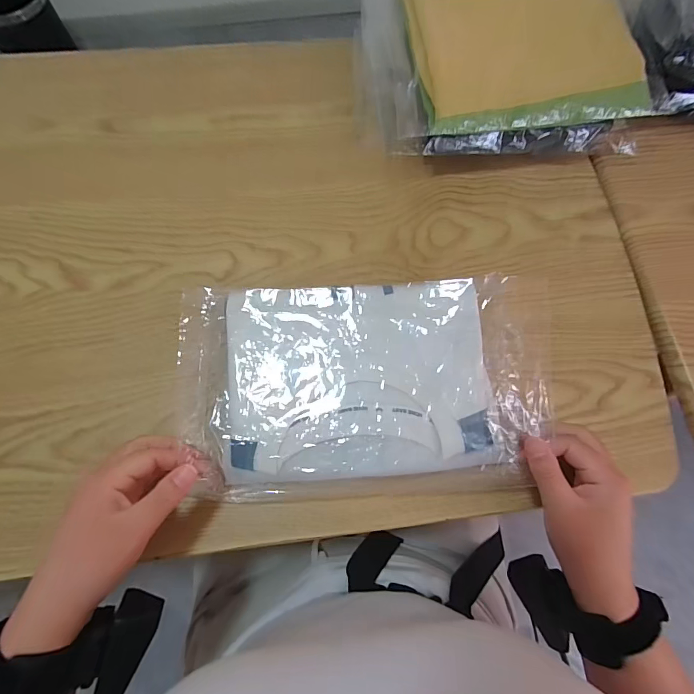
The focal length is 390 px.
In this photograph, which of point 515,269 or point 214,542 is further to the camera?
point 515,269

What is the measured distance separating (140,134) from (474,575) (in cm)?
64.2

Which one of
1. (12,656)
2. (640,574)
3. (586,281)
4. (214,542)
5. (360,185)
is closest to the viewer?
(12,656)

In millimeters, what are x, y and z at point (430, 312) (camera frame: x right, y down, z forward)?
(74, -30, 340)

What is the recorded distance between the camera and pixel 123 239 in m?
0.412

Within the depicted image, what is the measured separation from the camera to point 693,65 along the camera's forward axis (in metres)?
0.413

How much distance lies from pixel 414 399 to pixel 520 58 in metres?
0.378

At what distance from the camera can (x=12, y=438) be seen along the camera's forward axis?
344mm

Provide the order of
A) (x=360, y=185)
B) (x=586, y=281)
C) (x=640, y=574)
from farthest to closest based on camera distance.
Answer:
1. (x=640, y=574)
2. (x=360, y=185)
3. (x=586, y=281)

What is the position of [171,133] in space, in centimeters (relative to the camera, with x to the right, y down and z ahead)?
(-20.6, -25.1, 47.0)

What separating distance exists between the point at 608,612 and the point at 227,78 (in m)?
0.675

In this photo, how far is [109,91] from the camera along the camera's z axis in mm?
484

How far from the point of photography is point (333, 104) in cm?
49.1

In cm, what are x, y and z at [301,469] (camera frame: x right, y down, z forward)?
(-3.7, 10.1, 31.8)

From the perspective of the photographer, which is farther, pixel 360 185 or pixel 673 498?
pixel 673 498

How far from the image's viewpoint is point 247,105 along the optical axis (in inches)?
19.55

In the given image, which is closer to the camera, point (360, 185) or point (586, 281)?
point (586, 281)

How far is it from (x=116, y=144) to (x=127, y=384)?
0.968 ft

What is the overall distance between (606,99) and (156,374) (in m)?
0.518

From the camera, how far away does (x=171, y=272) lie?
1.315 ft

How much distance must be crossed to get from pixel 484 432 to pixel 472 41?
0.405m

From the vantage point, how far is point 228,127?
47.9 cm

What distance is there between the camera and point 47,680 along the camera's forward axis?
237 millimetres
